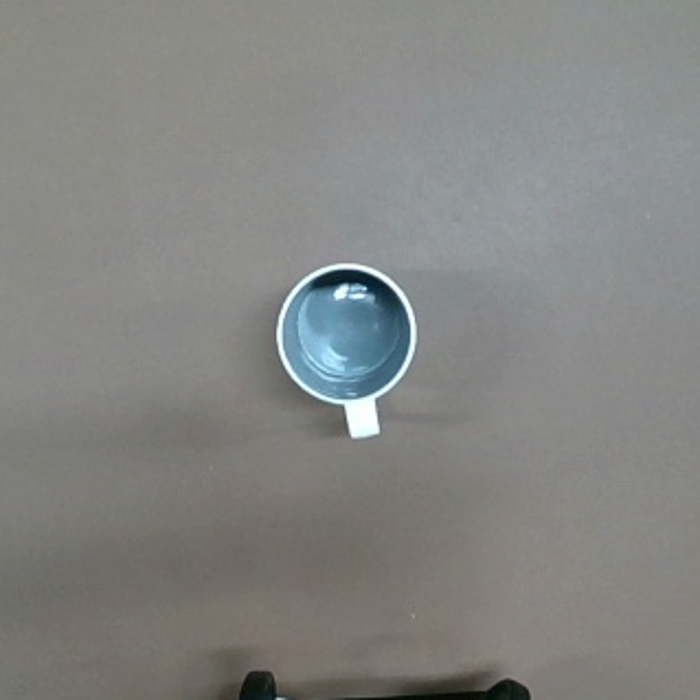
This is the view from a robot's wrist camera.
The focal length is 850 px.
[request] Width across the cup at pixel (345, 328), please.
a: 0.026 meters
b: 0.093 meters
c: 0.049 meters
d: 0.014 meters
[reply] b
[request] How much distance separates the camera from the cup at pixel (345, 328)?
a: 1.210 meters
b: 0.586 meters
[reply] b
